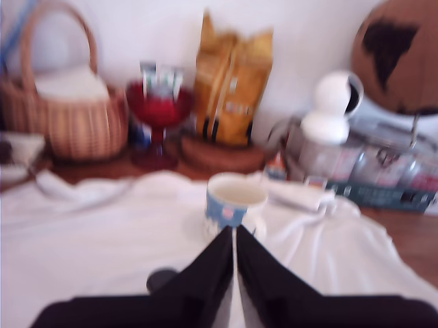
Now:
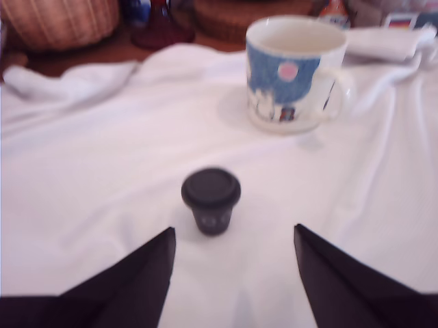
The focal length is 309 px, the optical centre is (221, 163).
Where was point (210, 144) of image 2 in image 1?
[172, 250]
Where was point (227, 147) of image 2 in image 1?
[183, 254]
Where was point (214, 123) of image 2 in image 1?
[178, 235]
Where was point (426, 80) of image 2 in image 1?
[327, 226]
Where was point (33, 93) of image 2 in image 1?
[54, 193]
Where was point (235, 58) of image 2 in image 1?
[201, 189]
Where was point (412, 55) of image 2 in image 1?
[316, 209]
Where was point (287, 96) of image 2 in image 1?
[226, 225]
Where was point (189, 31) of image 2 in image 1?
[175, 159]
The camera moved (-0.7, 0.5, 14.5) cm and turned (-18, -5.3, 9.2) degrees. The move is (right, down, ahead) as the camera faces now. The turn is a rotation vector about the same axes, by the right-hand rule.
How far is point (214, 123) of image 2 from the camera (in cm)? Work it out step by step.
Match in image 1: (178, 235)
Lens distortion: small
Corrected for the turn = (178, 235) rotated by (18, 5.3, -9.2) degrees = (212, 140)
Parallax in y = 140 - 123 = 17 px
Pixels from centre = 140 - 163 = -23 px
Depth = (focal length · move down - pixels from centre · move ahead) / parallax = (309 · 0.5 - (-23) · 14.5) / 17 = (154.5 - (-333.5)) / 17 = 488 / 17 = 28.7 cm
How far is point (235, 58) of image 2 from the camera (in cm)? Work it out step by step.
Match in image 1: (201, 189)
Lens distortion: small
Corrected for the turn = (201, 189) rotated by (18, 5.3, -9.2) degrees = (226, 92)
Parallax in y = 92 - 58 = 34 px
Pixels from centre = 92 - 163 = -71 px
Depth = (focal length · move down - pixels from centre · move ahead) / parallax = (309 · 0.5 - (-71) · 14.5) / 34 = (154.5 - (-1029.5)) / 34 = 1184 / 34 = 34.8 cm
